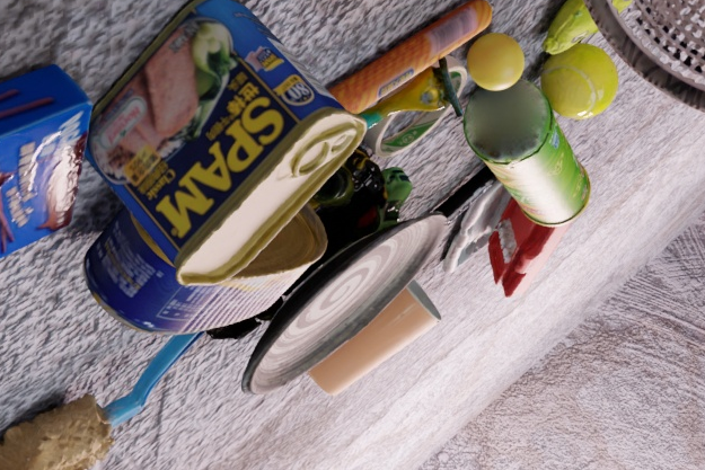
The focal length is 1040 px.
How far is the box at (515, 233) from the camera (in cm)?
108.4
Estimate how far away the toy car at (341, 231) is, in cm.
67.4
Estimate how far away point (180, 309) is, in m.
0.53
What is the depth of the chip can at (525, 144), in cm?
88.0
